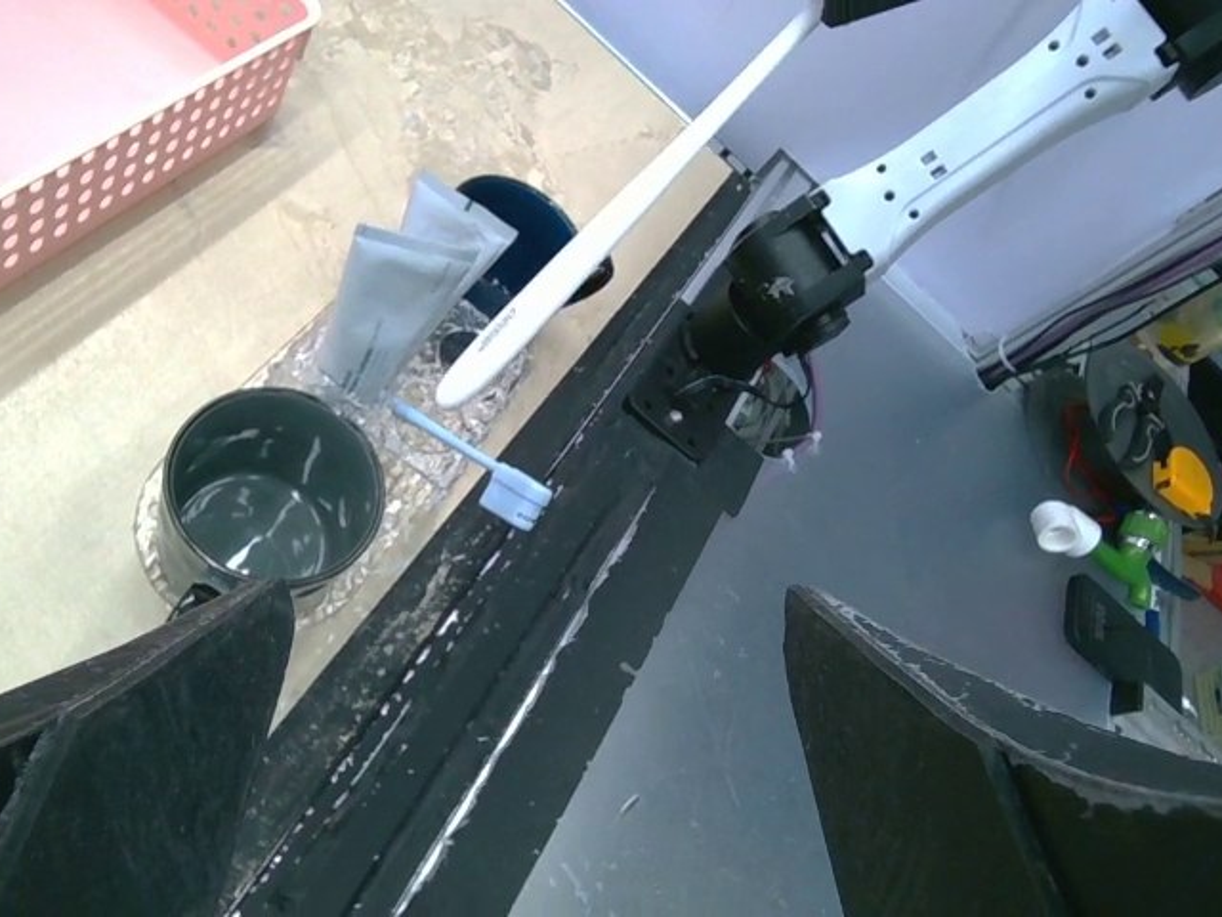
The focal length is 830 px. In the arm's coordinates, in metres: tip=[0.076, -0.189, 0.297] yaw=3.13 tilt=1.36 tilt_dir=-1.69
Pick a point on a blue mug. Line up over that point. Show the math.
Blue mug: pixel (539, 224)
Where the gripper would land: (267, 785)
Offset right in the image ≈ 0.094 m
Offset up in the image ≈ 0.323 m
Image right, in the arm's axes = (cos(yaw), sin(yaw)) = (cos(3.13), sin(3.13)) = (-1.000, 0.012)
Image up, in the arm's axes = (-sin(yaw), cos(yaw)) = (-0.012, -1.000)
Move = offset right * image right + offset up * image up = 0.094 * (-1.000, 0.012) + 0.323 * (-0.012, -1.000) = (-0.098, -0.322) m
New position = tip + move = (0.076, -0.189) + (-0.098, -0.322) = (-0.022, -0.511) m
Distance to move = sqrt((-0.098)^2 + (-0.322)^2) = 0.337 m
Lined up before moving (within 0.02 m)? 0.337 >= 0.02, so no
